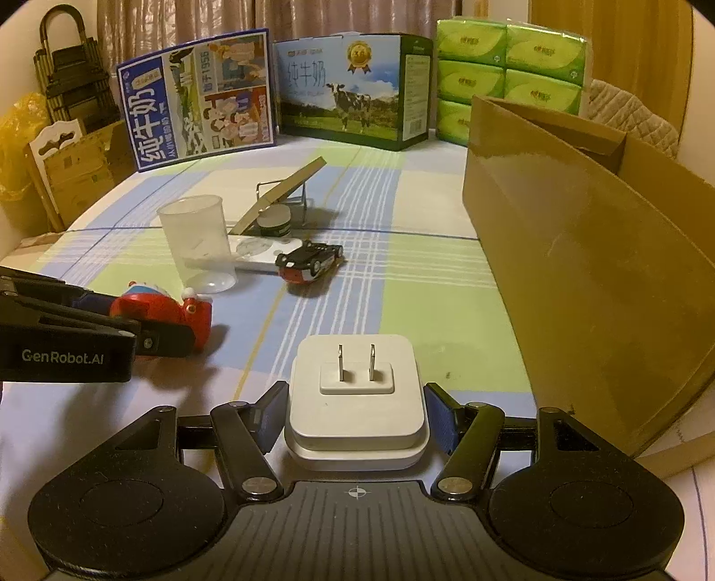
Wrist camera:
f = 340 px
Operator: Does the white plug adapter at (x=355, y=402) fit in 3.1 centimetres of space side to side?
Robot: No.
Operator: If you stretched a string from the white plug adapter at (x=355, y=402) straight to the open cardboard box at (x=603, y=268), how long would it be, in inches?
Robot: 4.4 inches.
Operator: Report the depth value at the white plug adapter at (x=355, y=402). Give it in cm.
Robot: 12.0 centimetres.
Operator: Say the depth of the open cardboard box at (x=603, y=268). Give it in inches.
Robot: 4.1 inches.
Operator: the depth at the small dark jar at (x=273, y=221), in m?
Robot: 0.280 metres.
